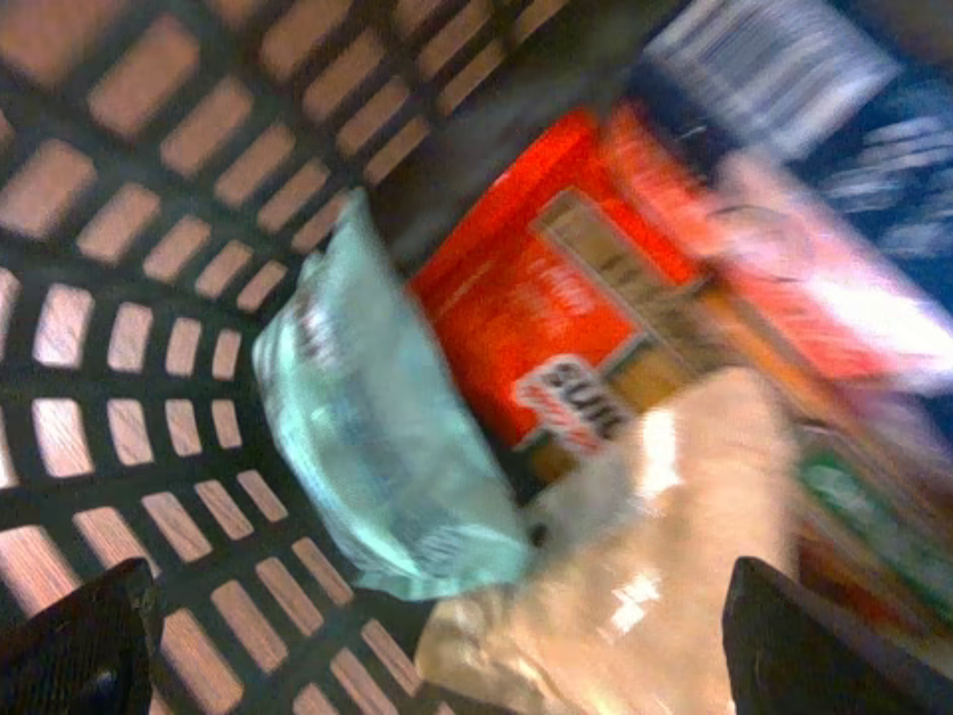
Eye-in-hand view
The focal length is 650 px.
Prompt: teleop check: sideways distance from claw to the packet at pixel (376, 433)? Answer in a sentence.
Response: Seen from the wrist camera, the packet at pixel (376, 433) is offset from the fingertips by 2.1 cm to the left.

Prompt: From the fingertips, how would one move along the gripper's axes to arrive at the translucent beige plastic bag at pixel (592, 638)? Answer in a sentence.
Response: For the tool tip to get to the translucent beige plastic bag at pixel (592, 638), move it 3.8 cm to the right, 6.7 cm down and 5.1 cm forward.

Prompt: How far forward is the packet at pixel (376, 433), measured from the fingertips along where the gripper points? Answer in a sentence.
Response: Only counting the approach direction, the packet at pixel (376, 433) is forward of the fingertip plane by 9.2 cm.

